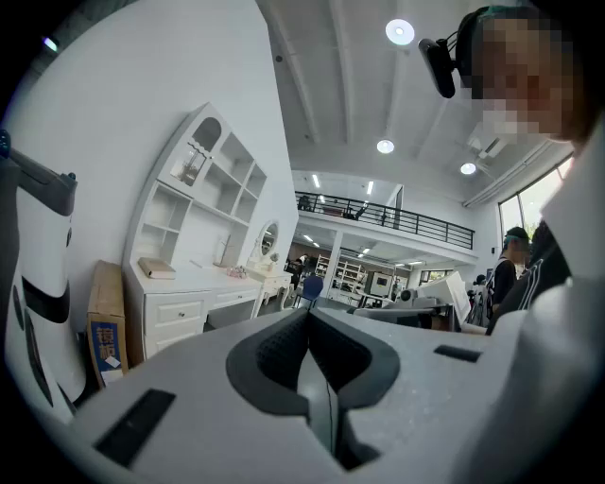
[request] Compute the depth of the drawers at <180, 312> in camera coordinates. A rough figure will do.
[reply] approx. 0.6 metres
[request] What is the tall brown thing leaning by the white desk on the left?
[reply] It is a cardboard box with a blue label.
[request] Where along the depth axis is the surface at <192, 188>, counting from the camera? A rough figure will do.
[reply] approx. 0.8 metres
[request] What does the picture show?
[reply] A fisheye view from a gripper shows a bright, high-ceilinged room with white furniture along a wall, a railed upper level, and people on the right.
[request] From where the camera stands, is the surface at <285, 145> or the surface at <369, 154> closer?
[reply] the surface at <285, 145>
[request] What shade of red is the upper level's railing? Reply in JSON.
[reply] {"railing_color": "black", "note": "The railing is not red."}
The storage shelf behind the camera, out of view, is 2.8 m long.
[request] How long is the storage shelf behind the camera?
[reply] The storage shelf behind the camera is 2.8 m long.
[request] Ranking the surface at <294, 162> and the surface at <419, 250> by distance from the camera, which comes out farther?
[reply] the surface at <294, 162>
